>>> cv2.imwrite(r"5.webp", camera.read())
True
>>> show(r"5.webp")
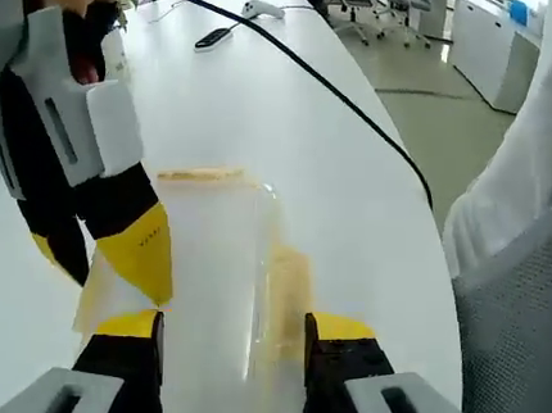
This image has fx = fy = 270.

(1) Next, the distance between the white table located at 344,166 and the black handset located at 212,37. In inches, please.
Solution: approx. 18.1 in
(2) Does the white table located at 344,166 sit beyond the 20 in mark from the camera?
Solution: no
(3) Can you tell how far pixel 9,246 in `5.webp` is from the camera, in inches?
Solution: approx. 8.6 in
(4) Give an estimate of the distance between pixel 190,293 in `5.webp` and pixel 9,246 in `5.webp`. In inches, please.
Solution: approx. 10.8 in
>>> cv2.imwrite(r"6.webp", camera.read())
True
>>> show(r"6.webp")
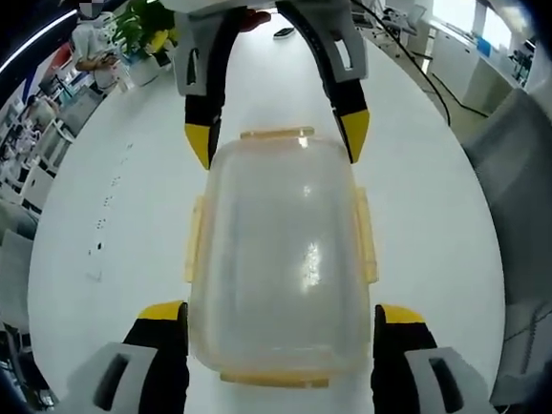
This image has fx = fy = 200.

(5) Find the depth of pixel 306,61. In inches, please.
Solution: approx. 14.3 in
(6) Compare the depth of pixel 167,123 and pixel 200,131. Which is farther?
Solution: pixel 167,123
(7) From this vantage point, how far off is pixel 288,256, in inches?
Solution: approx. 6.0 in
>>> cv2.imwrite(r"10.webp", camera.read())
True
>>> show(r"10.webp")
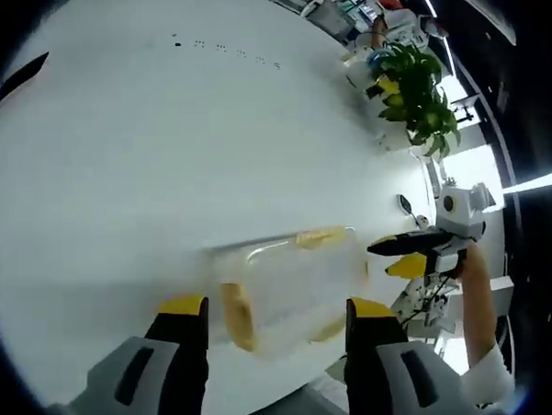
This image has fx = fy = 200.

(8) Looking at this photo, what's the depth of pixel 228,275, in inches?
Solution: approx. 7.8 in
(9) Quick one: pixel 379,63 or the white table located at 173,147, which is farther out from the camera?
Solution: pixel 379,63
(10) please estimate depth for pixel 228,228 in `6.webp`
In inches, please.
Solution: approx. 6.5 in
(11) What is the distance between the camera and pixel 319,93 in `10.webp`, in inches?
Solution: approx. 15.5 in
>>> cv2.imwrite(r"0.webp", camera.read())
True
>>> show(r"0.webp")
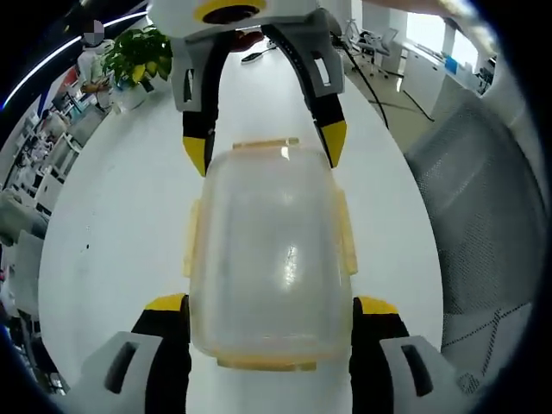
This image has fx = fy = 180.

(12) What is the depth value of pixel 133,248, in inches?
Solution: approx. 8.1 in
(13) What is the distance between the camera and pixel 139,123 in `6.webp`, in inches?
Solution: approx. 14.1 in
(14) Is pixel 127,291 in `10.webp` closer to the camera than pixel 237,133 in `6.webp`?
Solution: yes
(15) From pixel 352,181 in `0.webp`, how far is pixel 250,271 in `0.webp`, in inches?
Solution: approx. 6.5 in
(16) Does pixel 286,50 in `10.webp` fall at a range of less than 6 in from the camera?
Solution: no
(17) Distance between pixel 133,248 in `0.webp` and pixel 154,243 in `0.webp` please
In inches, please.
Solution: approx. 1.8 in
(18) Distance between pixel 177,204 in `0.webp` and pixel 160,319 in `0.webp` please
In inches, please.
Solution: approx. 7.5 in
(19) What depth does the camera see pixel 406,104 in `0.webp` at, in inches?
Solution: approx. 62.0 in
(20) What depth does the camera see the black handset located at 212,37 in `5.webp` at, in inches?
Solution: approx. 20.1 in
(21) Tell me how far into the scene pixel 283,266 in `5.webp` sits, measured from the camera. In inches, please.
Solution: approx. 8.3 in
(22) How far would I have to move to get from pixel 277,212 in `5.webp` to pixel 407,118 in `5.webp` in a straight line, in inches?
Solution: approx. 66.5 in
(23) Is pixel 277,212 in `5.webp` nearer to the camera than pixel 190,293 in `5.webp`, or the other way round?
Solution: pixel 190,293 in `5.webp`
